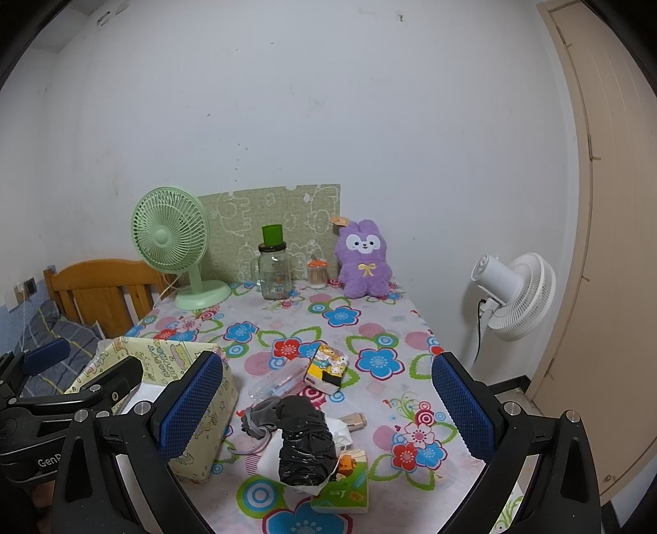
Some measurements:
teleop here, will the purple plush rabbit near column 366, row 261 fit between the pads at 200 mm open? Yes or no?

Yes

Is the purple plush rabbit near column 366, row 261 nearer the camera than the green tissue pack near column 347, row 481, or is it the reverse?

The green tissue pack

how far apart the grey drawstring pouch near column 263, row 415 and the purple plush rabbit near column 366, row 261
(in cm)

45.9 cm

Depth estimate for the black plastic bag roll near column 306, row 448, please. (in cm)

18.5 cm

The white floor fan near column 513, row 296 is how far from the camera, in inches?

23.4 in

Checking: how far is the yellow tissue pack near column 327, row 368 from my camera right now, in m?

0.351 m

